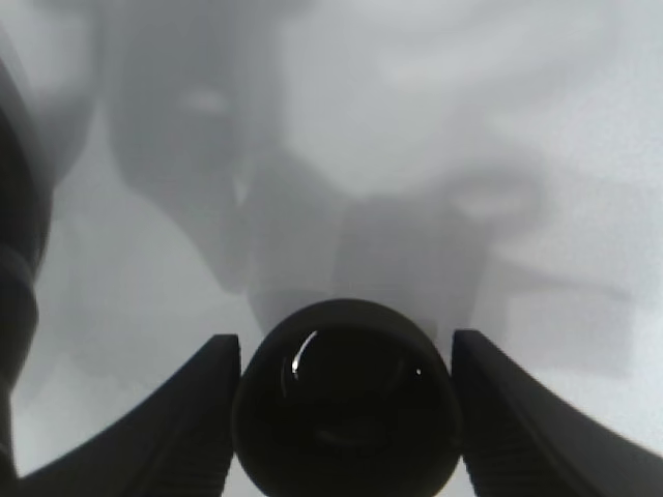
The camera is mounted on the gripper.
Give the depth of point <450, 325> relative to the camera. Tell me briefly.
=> Roughly 158 mm.
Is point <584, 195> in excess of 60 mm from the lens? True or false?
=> true
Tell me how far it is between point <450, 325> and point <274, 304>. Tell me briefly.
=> About 56 mm.
